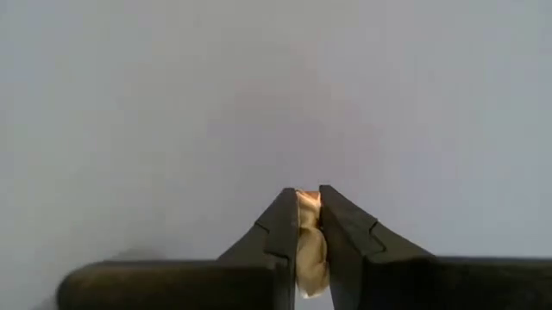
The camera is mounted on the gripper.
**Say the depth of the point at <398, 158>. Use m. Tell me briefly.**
It's 0.156 m away.

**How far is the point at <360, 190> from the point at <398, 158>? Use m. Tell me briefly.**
0.027 m

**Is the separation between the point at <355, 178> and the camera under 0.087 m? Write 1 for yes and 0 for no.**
0

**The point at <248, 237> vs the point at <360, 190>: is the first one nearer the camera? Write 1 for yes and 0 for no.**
1

